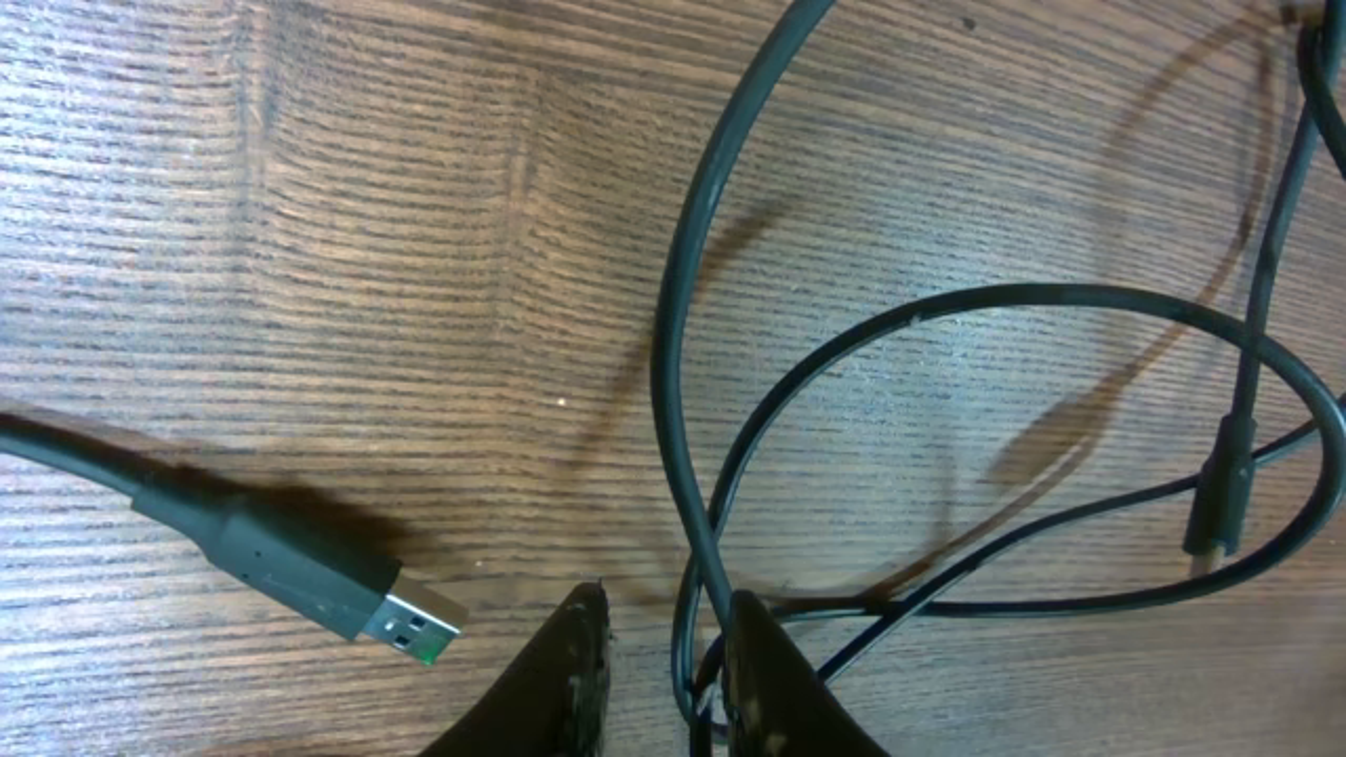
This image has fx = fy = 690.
the plug at (339, 581), width
(in inches) Format: JSON

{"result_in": 0.5}

The plug at (339, 581) — depth? (in inches) Format: JSON

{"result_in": 4.0}

Give me the longest visible dimension of the plug at (339, 581). (in inches) Format: JSON

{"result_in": 1.9}

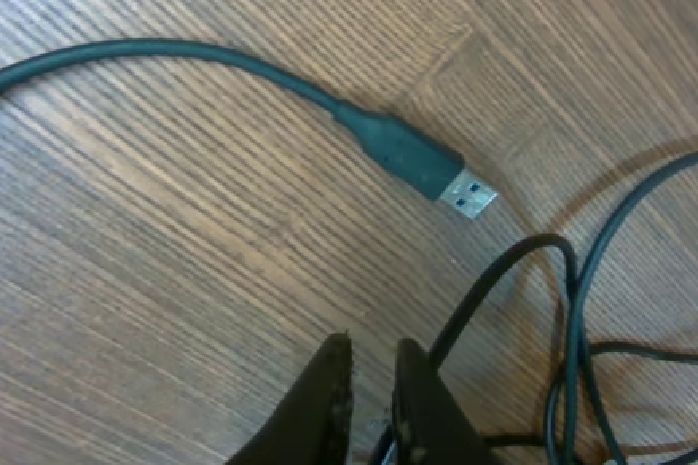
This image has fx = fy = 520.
the USB plug at (411, 155), width
(in inches) Format: JSON

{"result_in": 0.5}

The USB plug at (411, 155) — depth? (in inches) Format: JSON

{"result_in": 5.6}

Give me the longest visible dimension of the USB plug at (411, 155). (in inches) Format: JSON

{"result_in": 2.1}

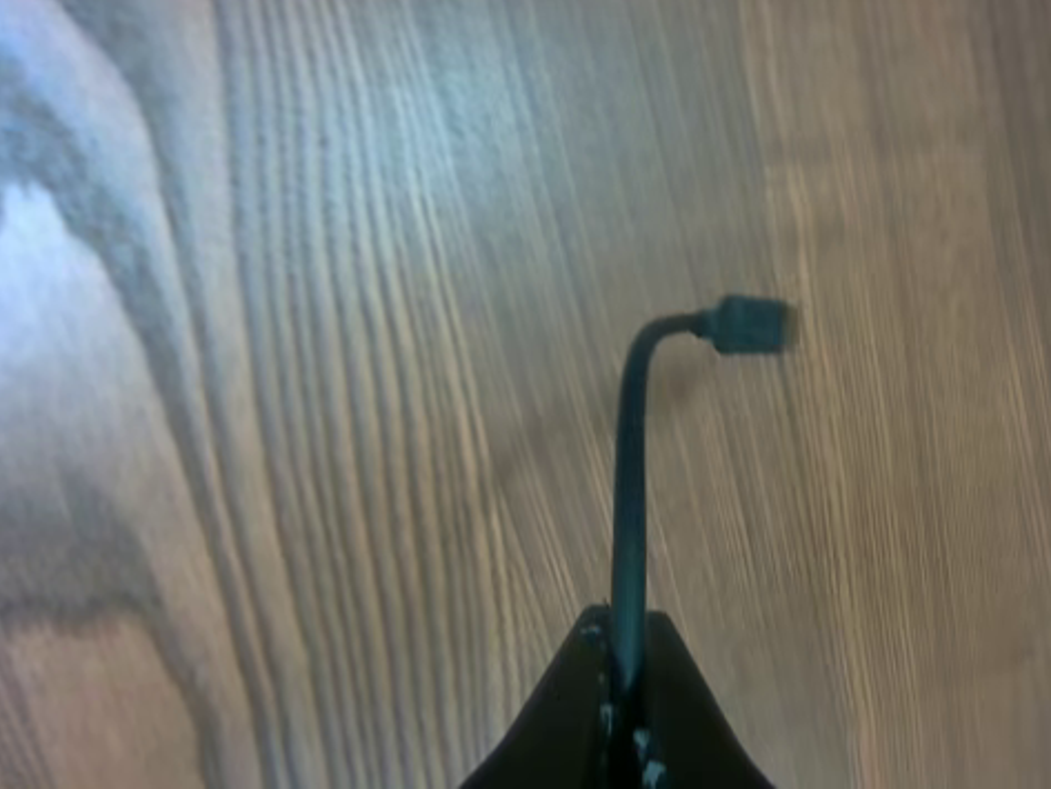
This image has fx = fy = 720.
the small plug, width
(in inches) Format: JSON

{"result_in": 0.8}

The small plug — depth? (in inches) Format: JSON

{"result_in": 10.8}

